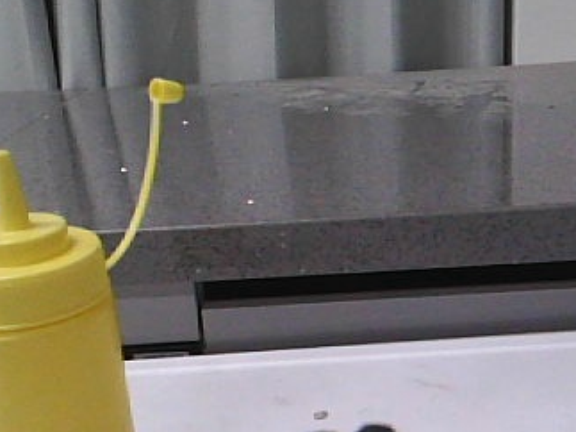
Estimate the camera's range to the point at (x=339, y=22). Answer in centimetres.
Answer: 122.0 cm
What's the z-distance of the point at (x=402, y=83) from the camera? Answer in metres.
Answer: 1.081 m
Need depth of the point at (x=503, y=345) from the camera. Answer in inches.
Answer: 23.1 in
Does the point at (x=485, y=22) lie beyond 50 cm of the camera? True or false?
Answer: True
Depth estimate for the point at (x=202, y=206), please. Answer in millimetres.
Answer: 626 mm
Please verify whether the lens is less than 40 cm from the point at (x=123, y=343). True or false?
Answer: False
